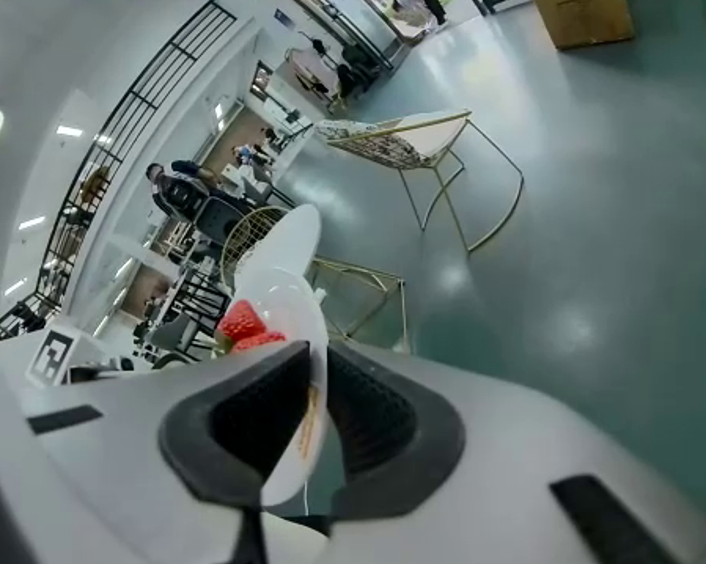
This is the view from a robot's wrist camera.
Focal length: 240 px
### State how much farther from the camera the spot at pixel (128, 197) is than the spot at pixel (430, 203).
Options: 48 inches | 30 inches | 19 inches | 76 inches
76 inches

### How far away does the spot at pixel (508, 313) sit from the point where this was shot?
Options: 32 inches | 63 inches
32 inches

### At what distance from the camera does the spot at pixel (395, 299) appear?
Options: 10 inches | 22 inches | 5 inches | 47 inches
47 inches

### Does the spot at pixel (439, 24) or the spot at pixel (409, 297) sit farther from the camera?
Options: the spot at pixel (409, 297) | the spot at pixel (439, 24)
the spot at pixel (439, 24)

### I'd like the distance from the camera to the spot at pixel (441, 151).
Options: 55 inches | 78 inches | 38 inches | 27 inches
27 inches

